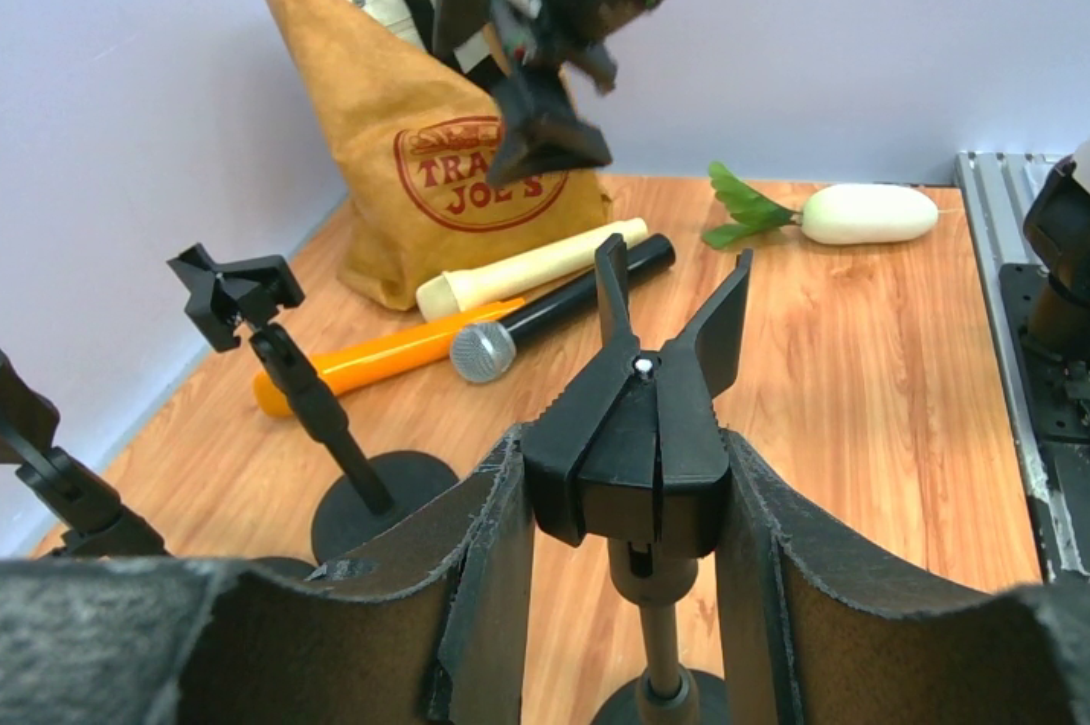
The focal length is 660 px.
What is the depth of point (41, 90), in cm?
49.2
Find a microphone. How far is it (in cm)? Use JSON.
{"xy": [487, 343], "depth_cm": 53.3}
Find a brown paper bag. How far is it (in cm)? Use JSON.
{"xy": [410, 122], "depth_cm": 58.1}
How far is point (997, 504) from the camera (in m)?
0.45
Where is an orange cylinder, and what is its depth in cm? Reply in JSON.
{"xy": [374, 360], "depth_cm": 55.4}
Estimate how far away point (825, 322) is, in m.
0.58
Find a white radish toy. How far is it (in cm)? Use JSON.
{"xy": [854, 213], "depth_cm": 63.0}
